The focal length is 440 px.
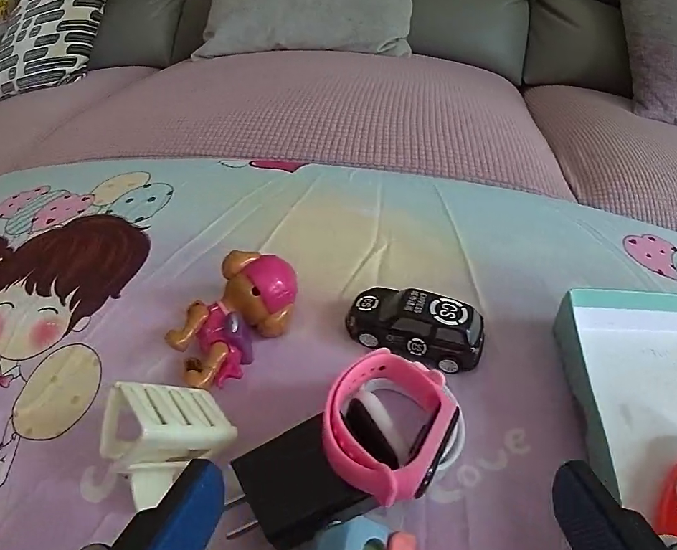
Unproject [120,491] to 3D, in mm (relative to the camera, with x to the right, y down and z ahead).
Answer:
(-103, 93, 166)

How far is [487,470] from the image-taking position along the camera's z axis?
172 millimetres

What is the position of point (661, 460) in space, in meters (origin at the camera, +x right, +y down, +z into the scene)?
(0.161, 0.088, 0.162)

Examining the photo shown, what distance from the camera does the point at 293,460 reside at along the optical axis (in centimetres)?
15.7

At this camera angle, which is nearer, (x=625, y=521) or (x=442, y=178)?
(x=625, y=521)

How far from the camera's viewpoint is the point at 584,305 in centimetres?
21.8

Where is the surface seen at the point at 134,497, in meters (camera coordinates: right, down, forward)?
(-0.086, 0.086, 0.150)

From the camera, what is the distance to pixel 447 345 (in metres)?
0.21

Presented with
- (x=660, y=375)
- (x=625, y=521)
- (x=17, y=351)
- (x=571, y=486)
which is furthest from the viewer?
(x=17, y=351)

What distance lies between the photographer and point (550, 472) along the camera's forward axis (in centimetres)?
16.8

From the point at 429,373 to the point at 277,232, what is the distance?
0.17 meters

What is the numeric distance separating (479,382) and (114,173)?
38.4 cm

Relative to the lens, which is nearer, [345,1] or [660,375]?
[660,375]

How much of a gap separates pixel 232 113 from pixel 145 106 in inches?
6.72

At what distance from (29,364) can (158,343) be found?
95mm

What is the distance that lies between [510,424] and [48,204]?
420mm

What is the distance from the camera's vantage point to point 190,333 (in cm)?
20.7

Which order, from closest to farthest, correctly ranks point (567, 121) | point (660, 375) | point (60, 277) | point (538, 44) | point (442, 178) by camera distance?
point (660, 375) → point (60, 277) → point (442, 178) → point (567, 121) → point (538, 44)

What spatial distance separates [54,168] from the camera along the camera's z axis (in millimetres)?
430

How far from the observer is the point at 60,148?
495mm

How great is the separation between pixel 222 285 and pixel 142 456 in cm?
13.4

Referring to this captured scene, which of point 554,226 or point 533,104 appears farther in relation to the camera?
point 533,104

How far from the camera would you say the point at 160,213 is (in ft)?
1.07
